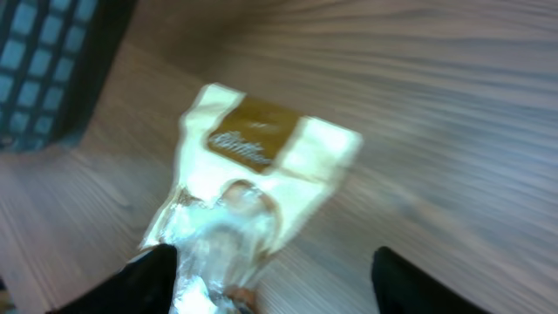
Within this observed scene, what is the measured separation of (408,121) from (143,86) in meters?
0.286

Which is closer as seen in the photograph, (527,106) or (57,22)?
(527,106)

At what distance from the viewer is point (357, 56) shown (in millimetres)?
216

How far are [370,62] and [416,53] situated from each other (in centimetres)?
3.1

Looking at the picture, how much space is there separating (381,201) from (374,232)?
23 mm

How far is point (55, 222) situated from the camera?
38.9 centimetres

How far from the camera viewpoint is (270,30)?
25.4 centimetres

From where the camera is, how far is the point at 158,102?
12.35 inches

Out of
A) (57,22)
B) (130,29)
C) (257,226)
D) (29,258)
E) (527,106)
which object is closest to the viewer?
(527,106)

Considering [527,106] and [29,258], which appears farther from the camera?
[29,258]

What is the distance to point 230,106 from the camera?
261 mm

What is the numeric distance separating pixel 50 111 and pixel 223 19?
227 mm

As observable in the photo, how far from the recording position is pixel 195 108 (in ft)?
0.924

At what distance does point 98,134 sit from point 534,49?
1.412 ft

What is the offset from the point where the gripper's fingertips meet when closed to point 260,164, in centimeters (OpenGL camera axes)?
(-1.2, 2.8, -12.2)

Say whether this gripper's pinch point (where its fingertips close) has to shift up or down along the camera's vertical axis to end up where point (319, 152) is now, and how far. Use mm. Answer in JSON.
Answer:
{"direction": "up", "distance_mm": 37}

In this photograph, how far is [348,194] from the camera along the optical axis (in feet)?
0.687

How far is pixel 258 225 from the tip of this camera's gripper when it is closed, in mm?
127

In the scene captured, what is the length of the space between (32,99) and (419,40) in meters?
0.378

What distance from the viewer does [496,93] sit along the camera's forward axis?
173 millimetres

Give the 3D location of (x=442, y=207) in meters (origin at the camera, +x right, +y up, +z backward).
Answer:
(0.107, -0.033, -0.181)

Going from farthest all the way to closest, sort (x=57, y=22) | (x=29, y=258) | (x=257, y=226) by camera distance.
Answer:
1. (x=29, y=258)
2. (x=57, y=22)
3. (x=257, y=226)

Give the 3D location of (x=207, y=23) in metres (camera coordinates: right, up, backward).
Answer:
(-0.071, 0.137, -0.291)

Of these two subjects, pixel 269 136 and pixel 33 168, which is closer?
pixel 269 136

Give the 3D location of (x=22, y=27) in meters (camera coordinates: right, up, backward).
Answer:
(-0.242, 0.122, -0.267)

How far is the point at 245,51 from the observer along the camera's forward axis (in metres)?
0.265

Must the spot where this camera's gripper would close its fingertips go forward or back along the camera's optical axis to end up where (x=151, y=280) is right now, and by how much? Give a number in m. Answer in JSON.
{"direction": "back", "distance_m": 0.018}
